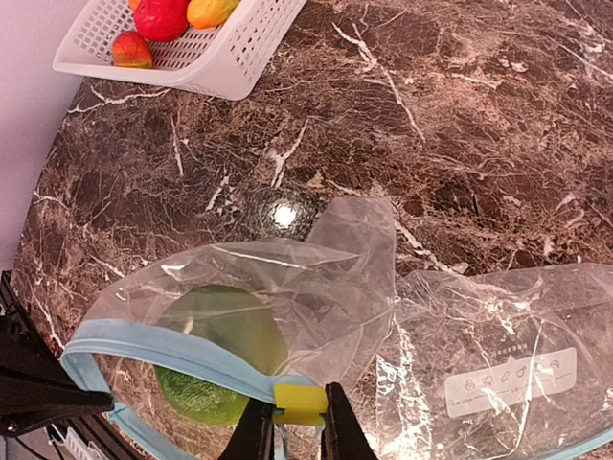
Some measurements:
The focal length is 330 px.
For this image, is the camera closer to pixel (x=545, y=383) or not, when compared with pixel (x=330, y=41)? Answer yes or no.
yes
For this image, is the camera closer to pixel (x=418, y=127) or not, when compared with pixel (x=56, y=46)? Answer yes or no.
yes
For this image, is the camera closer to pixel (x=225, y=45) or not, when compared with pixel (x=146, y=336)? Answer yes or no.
no
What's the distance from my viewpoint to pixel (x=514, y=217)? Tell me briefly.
I'd estimate 21.5 cm.
